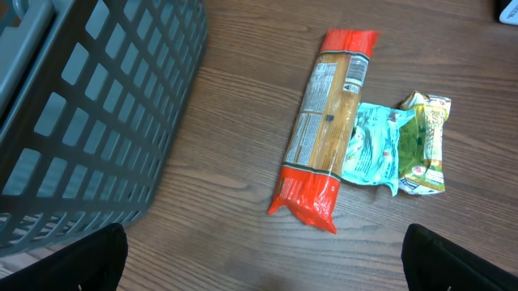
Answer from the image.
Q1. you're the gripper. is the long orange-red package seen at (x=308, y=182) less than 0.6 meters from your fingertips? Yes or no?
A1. Yes

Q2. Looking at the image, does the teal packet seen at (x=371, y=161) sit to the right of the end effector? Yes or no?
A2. Yes

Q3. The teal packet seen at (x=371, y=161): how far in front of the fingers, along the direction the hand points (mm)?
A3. Around 224 millimeters

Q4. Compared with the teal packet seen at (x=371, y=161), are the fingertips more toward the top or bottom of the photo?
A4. Bottom

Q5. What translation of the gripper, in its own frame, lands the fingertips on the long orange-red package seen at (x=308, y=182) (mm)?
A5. 60 millimeters right; 111 millimeters down; 202 millimeters forward

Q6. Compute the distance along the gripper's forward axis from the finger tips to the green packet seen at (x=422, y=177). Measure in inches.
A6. Around 7.7 inches

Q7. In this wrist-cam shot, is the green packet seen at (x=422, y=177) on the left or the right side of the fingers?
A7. Right

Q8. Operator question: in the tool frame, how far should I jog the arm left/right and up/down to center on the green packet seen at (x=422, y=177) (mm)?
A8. 194 millimeters right; 99 millimeters down

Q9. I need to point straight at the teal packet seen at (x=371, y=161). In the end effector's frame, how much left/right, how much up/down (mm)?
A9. 143 millimeters right; 94 millimeters down

